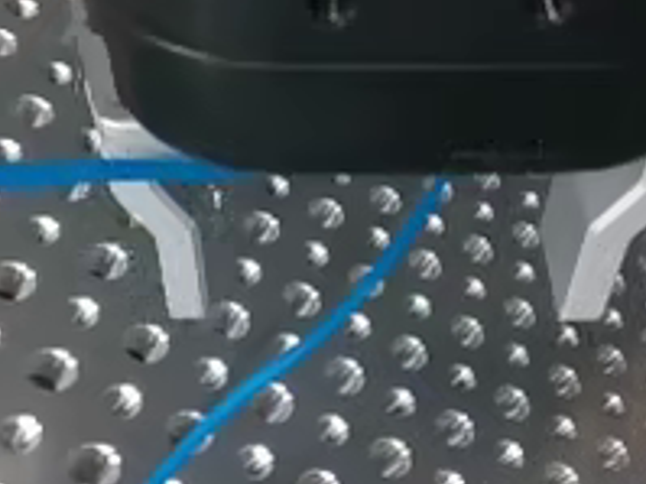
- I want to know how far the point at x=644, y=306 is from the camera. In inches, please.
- Around 10.9 in
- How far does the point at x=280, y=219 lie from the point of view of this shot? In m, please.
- Around 0.232 m
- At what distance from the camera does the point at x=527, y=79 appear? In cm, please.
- Around 8.5 cm
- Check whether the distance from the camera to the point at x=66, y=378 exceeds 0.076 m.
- Yep
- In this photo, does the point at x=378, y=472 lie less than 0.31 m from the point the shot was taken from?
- Yep
